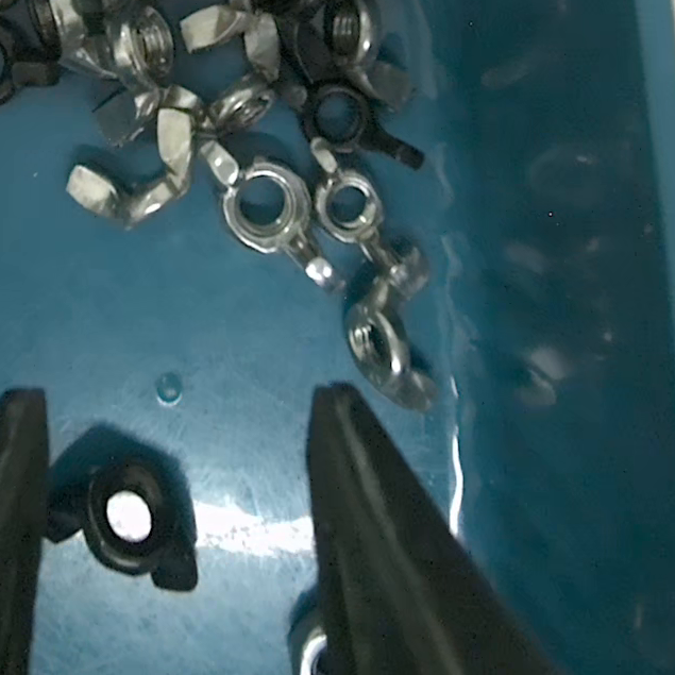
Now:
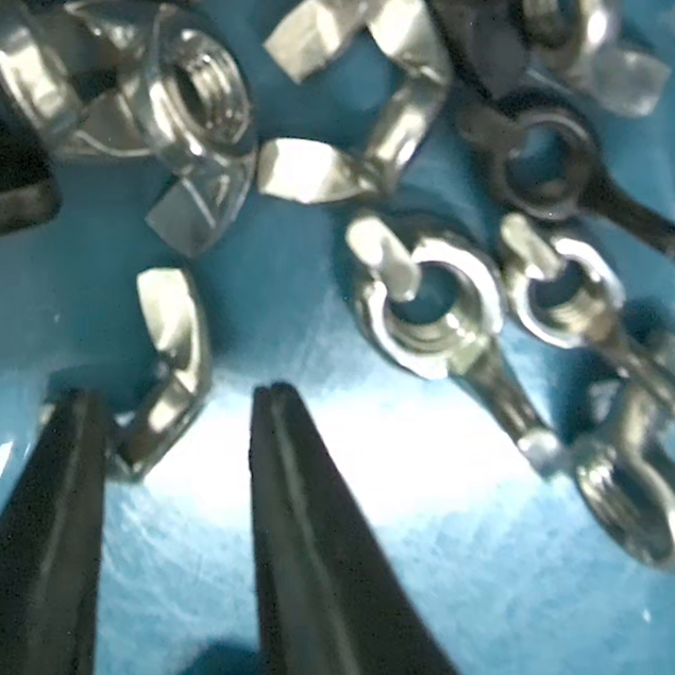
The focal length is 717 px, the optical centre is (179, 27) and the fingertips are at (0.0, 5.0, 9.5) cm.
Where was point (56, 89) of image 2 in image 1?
[76, 18]
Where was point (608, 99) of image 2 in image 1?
[377, 90]
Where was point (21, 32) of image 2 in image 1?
out of view
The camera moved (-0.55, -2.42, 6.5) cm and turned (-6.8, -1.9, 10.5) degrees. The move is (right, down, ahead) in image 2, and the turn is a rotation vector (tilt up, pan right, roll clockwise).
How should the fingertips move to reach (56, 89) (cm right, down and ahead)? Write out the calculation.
Same point in image 1: (76, 18)
Lens distortion: small
Without the rotation = (76, 18) rotated by (6.8, 1.9, -10.5) degrees = (92, -50)
Parallax in y = -50 - 89 = -139 px
Pixels from centre = -50 - 27 = -77 px
Depth = (focal length × move down - pixels from centre × move ahead) / parallax = (717 × (-2.42) - (-77) × 6.5) / (-139) = (-1735.14 - (-500.5)) / (-139) = -1234.64 / (-139) = 8.9 cm
Right of the camera = (x - centre x) × depth / focal length = (56 - 179) × 8.9 / 717 = -1.5 cm
Down from the camera = (y - centre y) × depth / focal length = (89 - 27) × 8.9 / 717 = 0.8 cm
From the fingertips = (right, down, depth) - fingertips = (-1.5, 0.8, 8.9) - (0.0, 5.0, 9.5) = (-1.5, -4.2, -0.6) cm
Would the fingertips close on that exact spot? no
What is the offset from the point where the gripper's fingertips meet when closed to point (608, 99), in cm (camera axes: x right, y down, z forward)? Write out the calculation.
Same point in image 1: (377, 90)
Lens distortion: small
Without the rotation = (377, 90) rotated by (6.8, 1.9, -10.5) degrees = (403, -34)
Parallax in x = 403 - 608 = -205 px
Pixels from centre = 403 - 179 = 224 px
Depth = (focal length × move right - pixels from centre × move ahead) / parallax = (717 × (-0.55) - 224 × 6.5) / (-205) = (-394.35 - 1456) / (-205) = -1850.35 / (-205) = 9.0 cm
Right of the camera = (x - centre x) × depth / focal length = (608 - 179) × 9.0 / 717 = 5.4 cm
Down from the camera = (y - centre y) × depth / focal length = (99 - 27) × 9.0 / 717 = 0.9 cm
From the fingertips = (right, down, depth) - fingertips = (5.4, 0.9, 9.0) - (0.0, 5.0, 9.5) = (5.4, -4.1, -0.5) cm
Would the fingertips close on that exact spot? no
